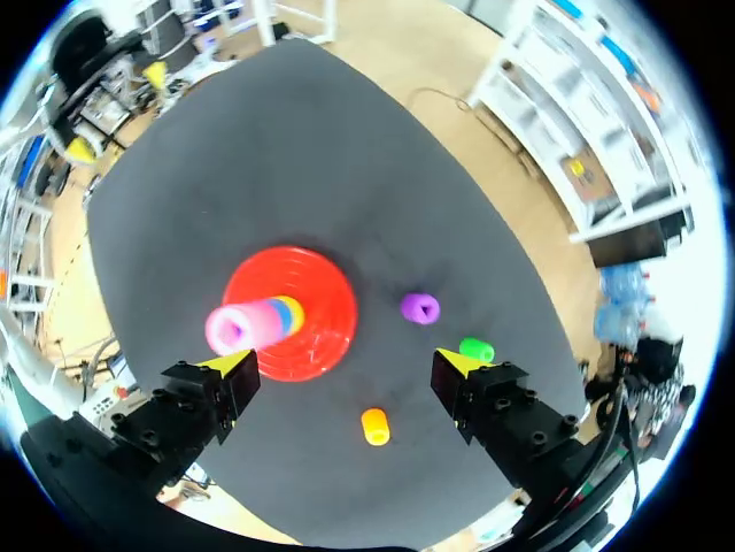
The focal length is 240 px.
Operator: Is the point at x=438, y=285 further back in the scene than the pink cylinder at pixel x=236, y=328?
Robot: yes
